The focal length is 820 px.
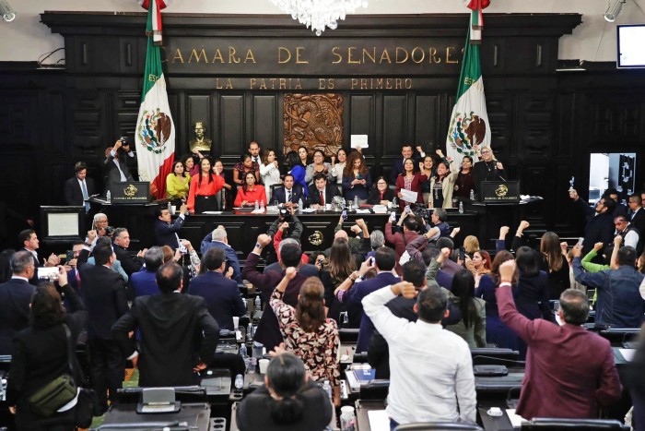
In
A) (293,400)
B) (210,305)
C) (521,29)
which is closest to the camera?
(293,400)

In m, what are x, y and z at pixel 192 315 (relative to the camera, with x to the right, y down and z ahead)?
(-0.81, 0.62, 5.11)

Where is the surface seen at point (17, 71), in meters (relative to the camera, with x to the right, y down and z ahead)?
(-5.16, -2.43, 13.86)

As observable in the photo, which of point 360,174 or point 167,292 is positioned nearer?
point 167,292

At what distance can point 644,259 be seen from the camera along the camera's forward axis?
23.2ft

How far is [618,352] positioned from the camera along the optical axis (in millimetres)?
5781

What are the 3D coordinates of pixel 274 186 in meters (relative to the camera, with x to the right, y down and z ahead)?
(-0.78, -0.46, 13.23)

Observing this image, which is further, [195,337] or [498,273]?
[498,273]

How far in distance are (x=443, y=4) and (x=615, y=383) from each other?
11.1 meters

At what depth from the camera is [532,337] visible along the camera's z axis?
4.47 meters

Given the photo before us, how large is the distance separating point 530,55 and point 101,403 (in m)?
10.3

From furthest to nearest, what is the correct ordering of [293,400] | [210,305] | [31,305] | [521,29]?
[521,29] > [210,305] > [31,305] > [293,400]

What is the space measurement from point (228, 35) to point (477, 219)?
5291mm

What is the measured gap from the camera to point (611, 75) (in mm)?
14508

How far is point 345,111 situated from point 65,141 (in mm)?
4868

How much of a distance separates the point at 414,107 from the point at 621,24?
12.9ft

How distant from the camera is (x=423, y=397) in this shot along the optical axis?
419cm

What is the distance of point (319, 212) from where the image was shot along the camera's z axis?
1221 cm

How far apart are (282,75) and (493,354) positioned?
9588 mm

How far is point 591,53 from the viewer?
14.7 m

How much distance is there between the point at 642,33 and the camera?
13.9m

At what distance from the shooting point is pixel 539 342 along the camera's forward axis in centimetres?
445
